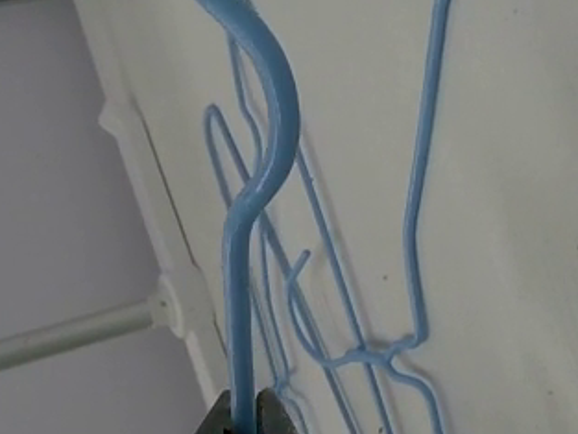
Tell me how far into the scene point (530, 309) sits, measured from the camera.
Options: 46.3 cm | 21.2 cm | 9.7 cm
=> 21.2 cm
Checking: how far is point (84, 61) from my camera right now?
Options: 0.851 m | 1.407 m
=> 0.851 m
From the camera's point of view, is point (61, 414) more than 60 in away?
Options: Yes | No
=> No
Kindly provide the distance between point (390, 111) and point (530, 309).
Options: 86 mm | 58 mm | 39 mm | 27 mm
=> 86 mm
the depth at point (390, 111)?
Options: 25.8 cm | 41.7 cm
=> 25.8 cm
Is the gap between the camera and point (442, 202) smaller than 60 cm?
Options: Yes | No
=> Yes
